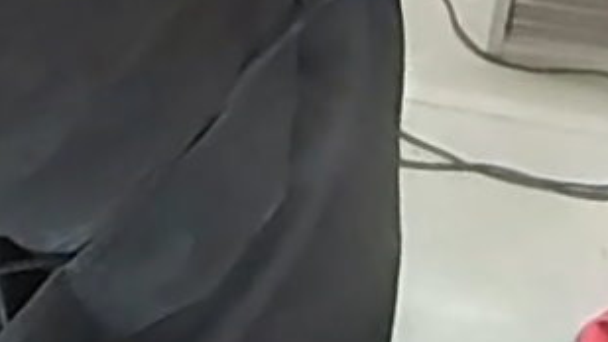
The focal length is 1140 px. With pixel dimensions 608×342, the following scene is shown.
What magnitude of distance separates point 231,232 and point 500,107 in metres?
1.057

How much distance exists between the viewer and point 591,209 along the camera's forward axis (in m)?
1.395

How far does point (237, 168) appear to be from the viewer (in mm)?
399

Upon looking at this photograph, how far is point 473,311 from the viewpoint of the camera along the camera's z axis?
4.275 feet

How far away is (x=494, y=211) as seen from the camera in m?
1.370

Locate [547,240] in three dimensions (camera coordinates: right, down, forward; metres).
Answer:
(0.288, 0.083, 1.366)

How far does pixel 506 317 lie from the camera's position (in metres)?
1.307

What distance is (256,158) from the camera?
41.5 cm

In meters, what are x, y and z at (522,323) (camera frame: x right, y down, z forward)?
(0.248, 0.174, 1.307)

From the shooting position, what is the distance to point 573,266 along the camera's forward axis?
1.353m

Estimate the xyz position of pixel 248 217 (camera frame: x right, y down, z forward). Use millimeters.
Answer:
(-21, 18, 429)

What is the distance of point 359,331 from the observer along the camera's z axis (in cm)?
66.7

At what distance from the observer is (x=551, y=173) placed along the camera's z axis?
1413 millimetres
